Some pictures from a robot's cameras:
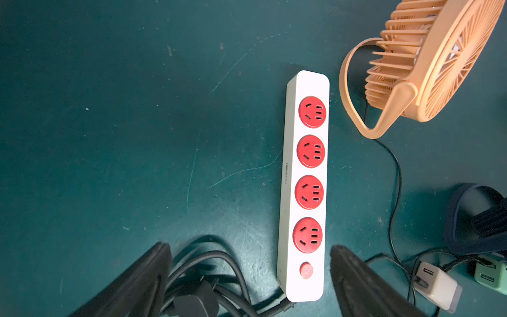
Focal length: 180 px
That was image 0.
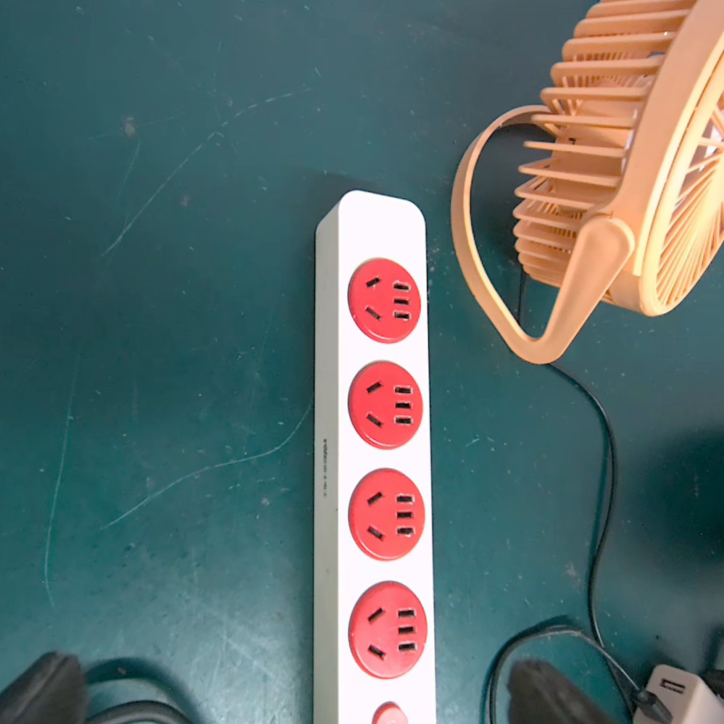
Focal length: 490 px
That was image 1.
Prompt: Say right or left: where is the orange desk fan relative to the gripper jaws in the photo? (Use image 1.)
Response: Right.

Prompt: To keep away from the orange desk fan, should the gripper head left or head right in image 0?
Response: Left.

